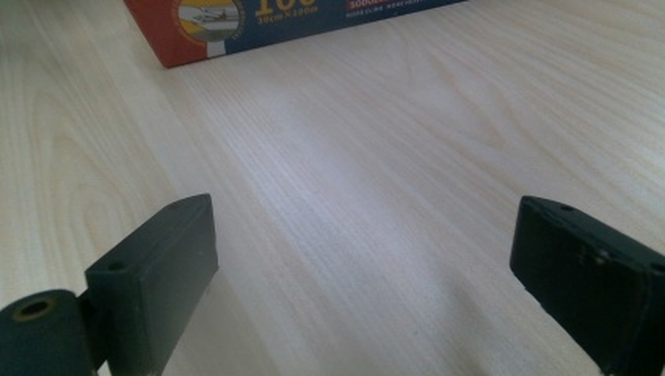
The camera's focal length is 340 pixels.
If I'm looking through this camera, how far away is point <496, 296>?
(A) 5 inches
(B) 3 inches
(A) 5 inches
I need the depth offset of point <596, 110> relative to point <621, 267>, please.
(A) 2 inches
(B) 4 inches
(B) 4 inches
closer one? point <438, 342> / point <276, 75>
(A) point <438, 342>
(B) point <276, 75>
(A) point <438, 342>
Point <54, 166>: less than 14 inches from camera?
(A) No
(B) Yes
(B) Yes
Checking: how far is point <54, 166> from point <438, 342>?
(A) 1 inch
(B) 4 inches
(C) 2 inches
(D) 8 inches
(D) 8 inches
